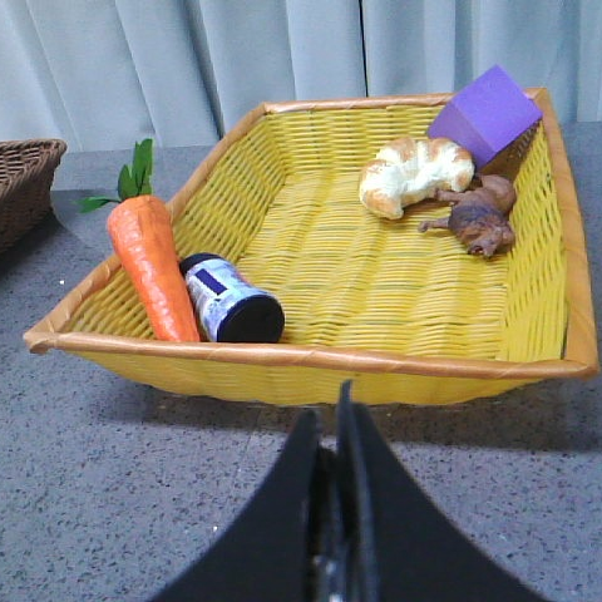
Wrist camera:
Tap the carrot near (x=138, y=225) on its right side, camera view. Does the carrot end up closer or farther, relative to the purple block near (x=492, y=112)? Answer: farther
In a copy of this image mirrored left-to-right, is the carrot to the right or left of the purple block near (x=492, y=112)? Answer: right
